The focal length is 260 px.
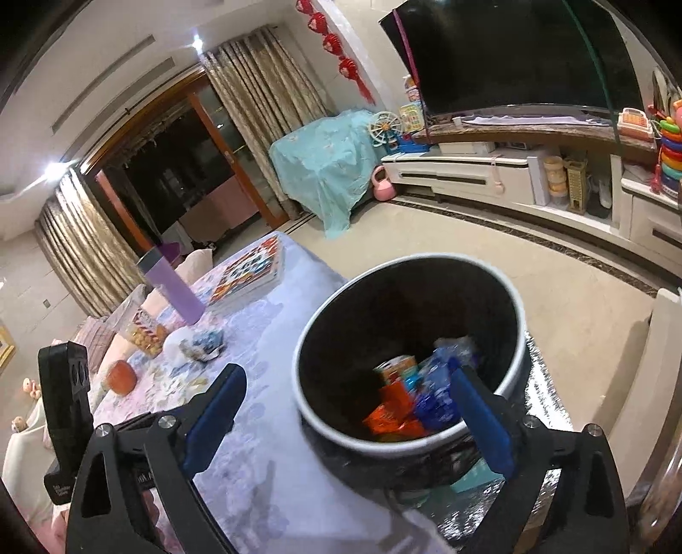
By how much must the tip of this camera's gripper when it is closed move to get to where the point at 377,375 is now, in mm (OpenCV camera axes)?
(38, 66, 188)

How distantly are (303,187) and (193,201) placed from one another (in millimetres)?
2184

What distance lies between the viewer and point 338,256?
156.9 centimetres

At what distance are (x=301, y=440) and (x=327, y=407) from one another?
0.038 meters

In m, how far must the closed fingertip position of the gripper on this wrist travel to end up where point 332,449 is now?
0.083

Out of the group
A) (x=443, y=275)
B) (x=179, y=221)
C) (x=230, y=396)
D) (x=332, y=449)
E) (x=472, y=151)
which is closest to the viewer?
(x=230, y=396)

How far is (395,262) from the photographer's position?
27.6 cm

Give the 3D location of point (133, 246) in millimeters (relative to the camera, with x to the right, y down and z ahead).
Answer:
(-2379, -524, 2175)

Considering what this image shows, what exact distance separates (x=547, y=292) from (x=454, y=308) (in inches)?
26.37

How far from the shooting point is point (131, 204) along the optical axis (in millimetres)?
2487

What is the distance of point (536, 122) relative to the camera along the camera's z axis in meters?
0.639

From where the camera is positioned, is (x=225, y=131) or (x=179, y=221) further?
(x=179, y=221)

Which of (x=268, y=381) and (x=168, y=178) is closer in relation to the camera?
(x=268, y=381)

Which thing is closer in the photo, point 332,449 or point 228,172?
point 332,449

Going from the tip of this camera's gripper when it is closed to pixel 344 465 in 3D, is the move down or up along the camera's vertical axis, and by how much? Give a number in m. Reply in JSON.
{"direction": "down", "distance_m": 0.079}

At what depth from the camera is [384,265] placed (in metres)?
0.281

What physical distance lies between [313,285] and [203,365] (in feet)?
0.732

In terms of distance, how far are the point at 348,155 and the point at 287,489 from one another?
188.5 cm

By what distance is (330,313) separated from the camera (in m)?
0.275

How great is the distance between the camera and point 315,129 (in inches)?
76.91

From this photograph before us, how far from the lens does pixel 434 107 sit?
1.091 metres

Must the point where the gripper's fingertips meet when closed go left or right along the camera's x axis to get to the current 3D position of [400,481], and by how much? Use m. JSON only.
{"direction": "right", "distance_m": 0.031}

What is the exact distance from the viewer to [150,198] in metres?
2.747

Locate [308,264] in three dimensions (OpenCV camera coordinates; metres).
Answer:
(-0.066, -0.050, 0.453)

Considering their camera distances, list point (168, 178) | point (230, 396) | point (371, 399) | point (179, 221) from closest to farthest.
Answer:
point (230, 396) < point (371, 399) < point (168, 178) < point (179, 221)

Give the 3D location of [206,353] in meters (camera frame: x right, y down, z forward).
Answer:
(-0.210, 0.090, 0.349)

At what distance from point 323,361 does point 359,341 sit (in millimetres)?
57
